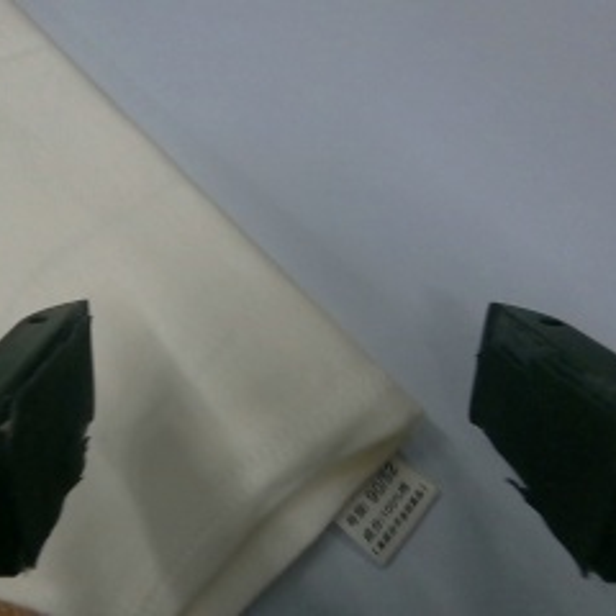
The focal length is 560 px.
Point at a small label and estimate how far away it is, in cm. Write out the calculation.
Pixel: (386, 509)
Endpoints: (359, 543), (418, 472)
Size in the image = √((418 − 359)² + (543 − 472)²) = 92 px
Real size ≈ 1.8 cm
Depth = focal length × real size / size in the image = 560 × 1.8 / 92 = 11.0 cm
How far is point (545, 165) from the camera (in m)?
0.146
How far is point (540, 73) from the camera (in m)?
0.162
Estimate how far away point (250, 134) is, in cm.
15.7
